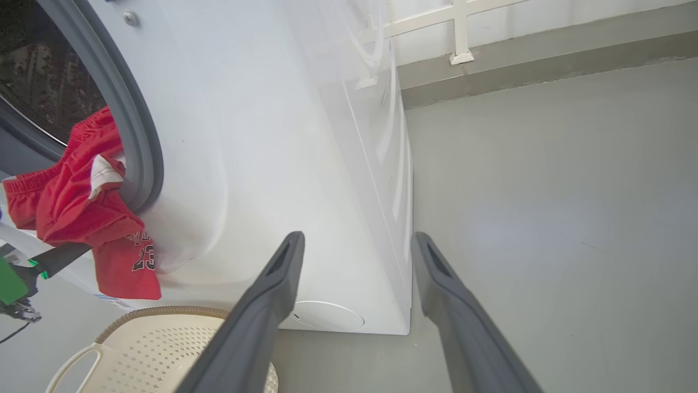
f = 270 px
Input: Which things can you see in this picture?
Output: I can see a white laundry machine, red clothing with white and black details, a cream basket with a handle, a white railing, a grey floor, dark gripper fingers and part of a green and black device.
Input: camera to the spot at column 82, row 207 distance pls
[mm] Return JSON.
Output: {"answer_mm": 222}
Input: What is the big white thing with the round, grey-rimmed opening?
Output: It is a front-loading laundry machine.
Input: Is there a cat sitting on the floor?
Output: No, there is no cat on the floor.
